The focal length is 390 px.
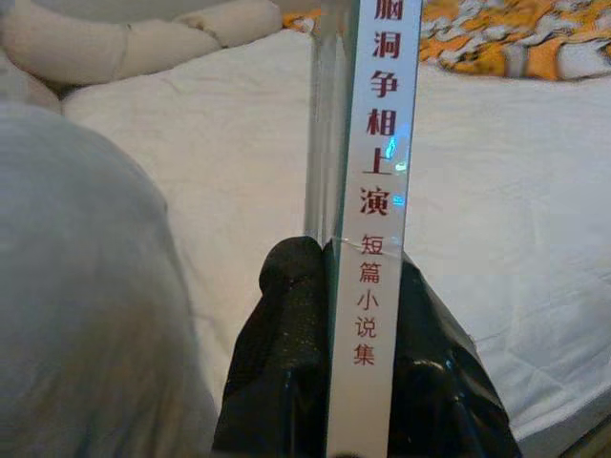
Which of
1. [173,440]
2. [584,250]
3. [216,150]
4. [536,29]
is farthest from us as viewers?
[536,29]

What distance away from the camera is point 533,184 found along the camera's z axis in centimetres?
50.0

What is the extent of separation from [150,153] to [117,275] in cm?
53.4

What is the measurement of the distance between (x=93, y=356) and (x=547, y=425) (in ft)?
1.243

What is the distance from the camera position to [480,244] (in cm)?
42.7

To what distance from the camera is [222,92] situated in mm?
905

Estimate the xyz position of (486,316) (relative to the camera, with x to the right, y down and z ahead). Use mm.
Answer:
(169, 83, 368)

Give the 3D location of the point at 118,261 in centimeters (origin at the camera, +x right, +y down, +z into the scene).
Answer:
(-12.1, 2.1, 24.5)

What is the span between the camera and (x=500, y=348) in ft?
1.166

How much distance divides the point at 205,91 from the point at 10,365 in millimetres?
863

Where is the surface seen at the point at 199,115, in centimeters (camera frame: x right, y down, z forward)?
(-23.4, -24.0, 81.7)

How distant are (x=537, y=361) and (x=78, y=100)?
1.112m

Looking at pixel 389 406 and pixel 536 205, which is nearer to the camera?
pixel 389 406

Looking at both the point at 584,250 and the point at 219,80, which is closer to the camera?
the point at 584,250

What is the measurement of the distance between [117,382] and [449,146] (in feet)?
1.785

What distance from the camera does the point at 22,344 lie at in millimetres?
169

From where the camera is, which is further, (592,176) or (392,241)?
(592,176)

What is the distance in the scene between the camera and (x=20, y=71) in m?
0.868

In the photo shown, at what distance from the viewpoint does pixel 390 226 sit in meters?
0.062

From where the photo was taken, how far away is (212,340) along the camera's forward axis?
36.0 centimetres

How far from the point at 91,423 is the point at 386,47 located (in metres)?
0.210

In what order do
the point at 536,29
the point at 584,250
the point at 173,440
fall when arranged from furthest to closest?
the point at 536,29
the point at 584,250
the point at 173,440

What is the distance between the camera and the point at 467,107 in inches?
27.34
